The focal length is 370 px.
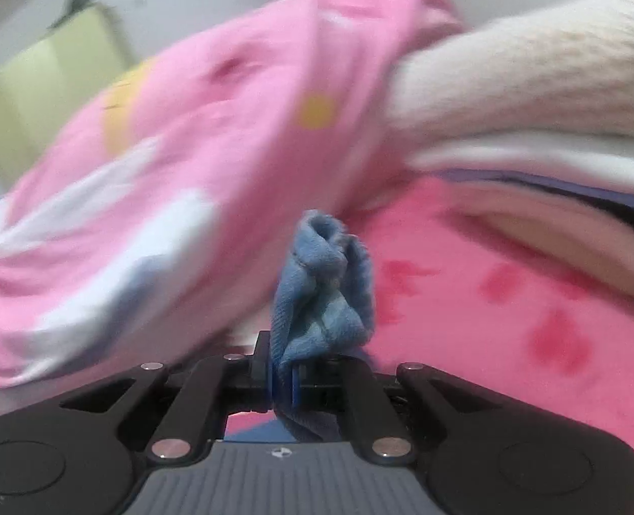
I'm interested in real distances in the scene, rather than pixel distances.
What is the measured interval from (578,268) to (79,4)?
241.3 centimetres

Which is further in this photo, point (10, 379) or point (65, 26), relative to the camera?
point (65, 26)

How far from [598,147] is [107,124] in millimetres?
533

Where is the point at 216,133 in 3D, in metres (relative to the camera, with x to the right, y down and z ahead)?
(-0.117, -0.147, 0.417)

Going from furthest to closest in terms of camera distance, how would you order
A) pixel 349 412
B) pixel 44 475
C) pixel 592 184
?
pixel 592 184
pixel 349 412
pixel 44 475

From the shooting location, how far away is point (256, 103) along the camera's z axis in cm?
40.9

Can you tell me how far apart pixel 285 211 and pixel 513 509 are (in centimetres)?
40.6

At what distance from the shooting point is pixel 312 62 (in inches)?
17.02

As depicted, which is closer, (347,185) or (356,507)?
(356,507)

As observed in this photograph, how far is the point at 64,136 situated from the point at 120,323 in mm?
296

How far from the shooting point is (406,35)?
0.525 m

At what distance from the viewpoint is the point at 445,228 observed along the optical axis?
434mm

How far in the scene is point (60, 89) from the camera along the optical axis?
1.632 m

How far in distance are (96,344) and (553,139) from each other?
0.437 meters

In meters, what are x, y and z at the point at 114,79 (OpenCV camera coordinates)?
(-1.121, -1.007, 1.719)

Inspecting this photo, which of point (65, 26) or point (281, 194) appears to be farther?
point (65, 26)

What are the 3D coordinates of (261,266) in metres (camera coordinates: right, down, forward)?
(-0.063, 0.010, 0.427)

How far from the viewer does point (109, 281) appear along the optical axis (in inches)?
13.05

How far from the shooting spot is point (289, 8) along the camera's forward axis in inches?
19.82

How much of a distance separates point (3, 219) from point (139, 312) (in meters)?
0.272

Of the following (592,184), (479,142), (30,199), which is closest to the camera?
(592,184)

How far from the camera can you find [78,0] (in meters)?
1.429

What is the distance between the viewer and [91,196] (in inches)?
15.47
